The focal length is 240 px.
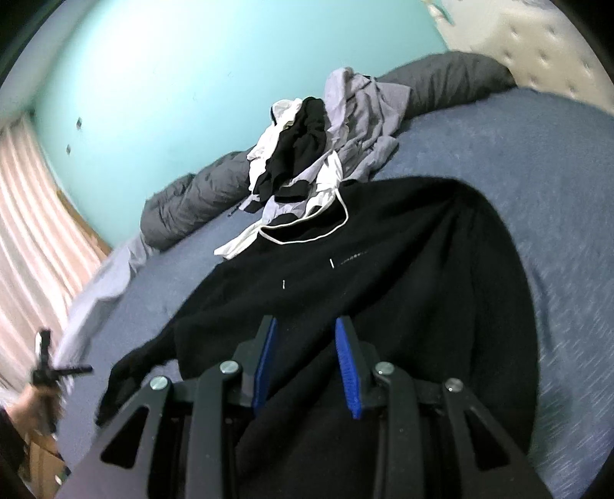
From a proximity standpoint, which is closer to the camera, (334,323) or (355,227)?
(334,323)

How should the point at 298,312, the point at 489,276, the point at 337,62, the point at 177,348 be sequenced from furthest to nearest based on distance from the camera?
the point at 337,62
the point at 177,348
the point at 298,312
the point at 489,276

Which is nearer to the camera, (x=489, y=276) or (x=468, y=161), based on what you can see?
(x=489, y=276)

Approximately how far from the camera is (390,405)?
61mm

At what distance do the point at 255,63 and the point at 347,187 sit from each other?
3.308ft

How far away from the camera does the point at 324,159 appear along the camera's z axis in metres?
0.508

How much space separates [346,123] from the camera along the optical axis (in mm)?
565

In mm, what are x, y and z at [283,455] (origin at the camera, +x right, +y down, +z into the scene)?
(-18, 154, 141)

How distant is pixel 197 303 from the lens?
15.73 inches

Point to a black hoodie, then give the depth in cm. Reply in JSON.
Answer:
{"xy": [384, 269], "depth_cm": 22.5}

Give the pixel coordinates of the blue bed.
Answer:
(537,173)

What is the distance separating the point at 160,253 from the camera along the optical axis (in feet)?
3.435

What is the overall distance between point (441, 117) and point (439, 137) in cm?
18.3

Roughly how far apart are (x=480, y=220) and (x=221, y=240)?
63.3 cm

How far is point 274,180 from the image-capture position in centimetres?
53.4

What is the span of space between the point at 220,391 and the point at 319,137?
0.569 meters

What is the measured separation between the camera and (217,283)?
16.17 inches

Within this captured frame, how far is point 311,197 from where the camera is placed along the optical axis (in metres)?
0.496

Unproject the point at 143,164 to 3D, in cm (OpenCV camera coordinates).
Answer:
(-102.9, -62.7, 112.9)
